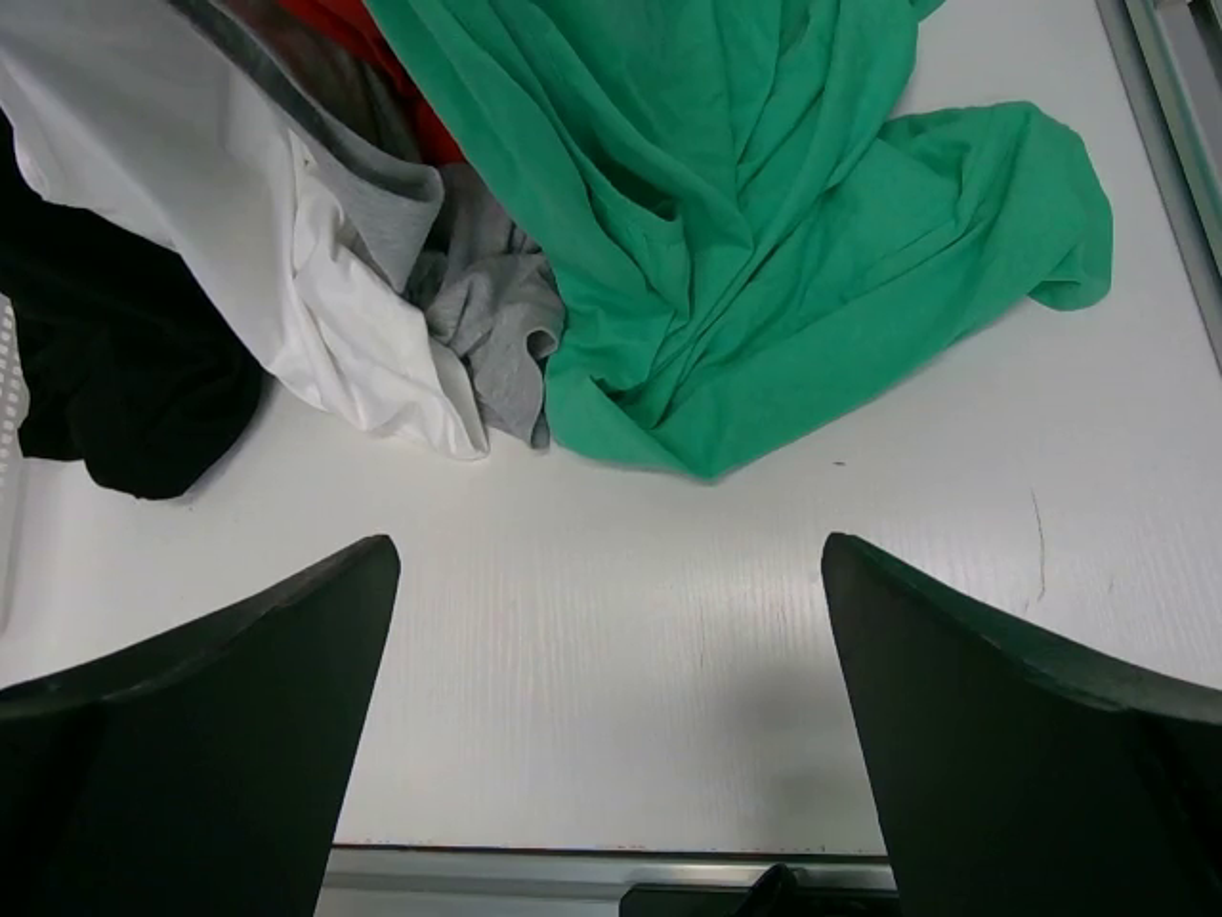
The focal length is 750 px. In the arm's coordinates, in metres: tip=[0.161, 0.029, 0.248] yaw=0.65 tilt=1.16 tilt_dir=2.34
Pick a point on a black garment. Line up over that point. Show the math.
Black garment: at (142, 383)
Spot straight below the gripper: (746, 624)
Gap right in the image ≈ -0.371 m
Gap up in the image ≈ 0.156 m
Image right, in the arm's axes = (cos(yaw), sin(yaw)) = (cos(0.65), sin(0.65)) = (0.796, 0.605)
Image up, in the arm's axes = (-sin(yaw), cos(yaw)) = (-0.605, 0.796)
Move = gap right × image right + gap up × image up = -0.371 × (0.796, 0.605) + 0.156 × (-0.605, 0.796) = (-0.390, -0.100) m
Target = tip + move = (0.161, 0.029) + (-0.390, -0.100) = (-0.229, -0.071) m
Distance to move = √((-0.390)² + (-0.100)²) = 0.403 m
Lined up to begin with (within 0.02 m)? 0.403 ≥ 0.02, so no
